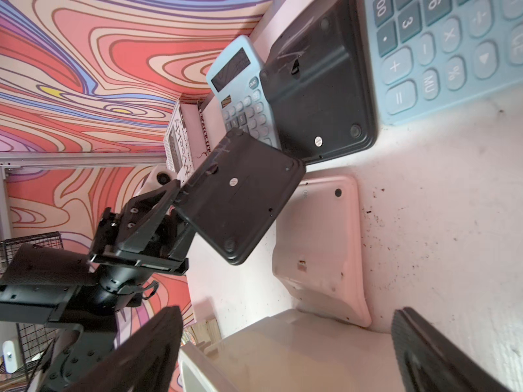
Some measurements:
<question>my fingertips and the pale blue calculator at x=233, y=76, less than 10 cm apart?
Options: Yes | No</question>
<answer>No</answer>
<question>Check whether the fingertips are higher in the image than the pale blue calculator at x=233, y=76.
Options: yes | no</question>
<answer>no</answer>
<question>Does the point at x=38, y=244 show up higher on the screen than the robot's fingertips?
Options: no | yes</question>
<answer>yes</answer>
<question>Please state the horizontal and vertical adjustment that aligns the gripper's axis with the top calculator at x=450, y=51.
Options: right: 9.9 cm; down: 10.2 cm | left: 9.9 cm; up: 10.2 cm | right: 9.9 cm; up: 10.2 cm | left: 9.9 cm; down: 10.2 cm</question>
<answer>right: 9.9 cm; up: 10.2 cm</answer>
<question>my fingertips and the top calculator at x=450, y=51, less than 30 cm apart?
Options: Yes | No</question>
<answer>Yes</answer>
